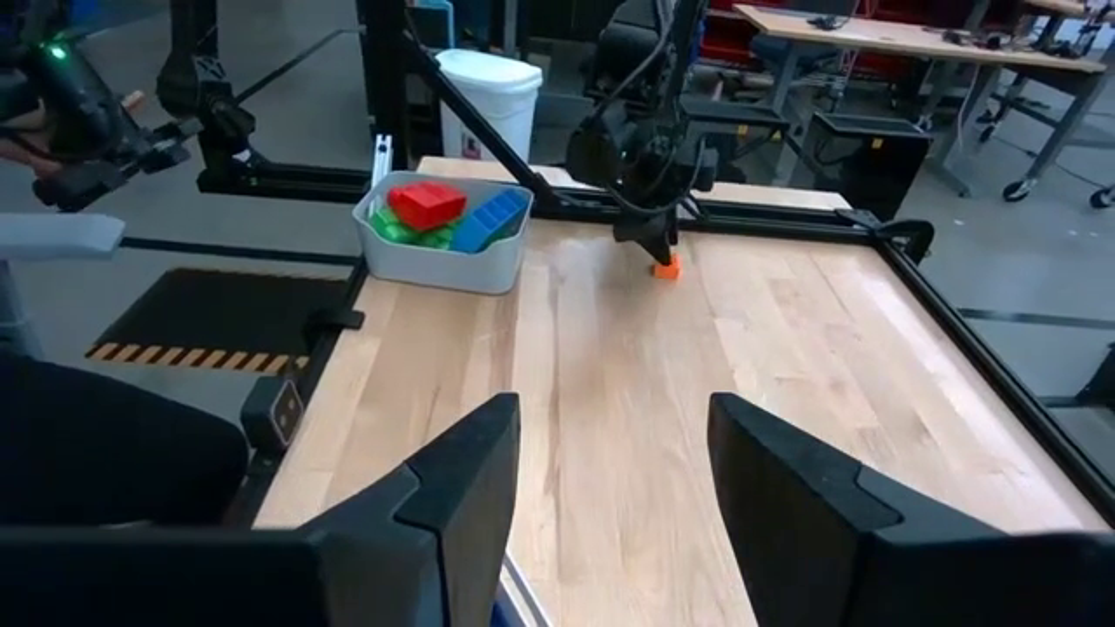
Question: What's the grasp width for the red block at (427, 202)?
Answer: The width of the red block at (427, 202) is 8.7 centimeters.

Question: Say the depth of the red block at (427, 202).
Answer: The red block at (427, 202) is at a depth of 65.4 centimeters.

Question: Tell me how far into the scene the small orange block at (664, 270) sits, measured from the camera.
Answer: The depth of the small orange block at (664, 270) is 73.2 centimeters.

